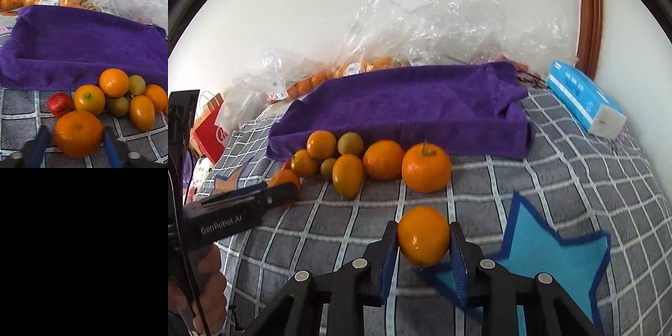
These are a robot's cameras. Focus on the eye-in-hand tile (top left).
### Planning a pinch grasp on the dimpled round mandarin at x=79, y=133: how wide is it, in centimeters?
4

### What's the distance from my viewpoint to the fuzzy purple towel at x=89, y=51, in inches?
8

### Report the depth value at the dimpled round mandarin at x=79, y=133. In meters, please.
0.10

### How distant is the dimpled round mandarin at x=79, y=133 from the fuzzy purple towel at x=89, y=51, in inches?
6

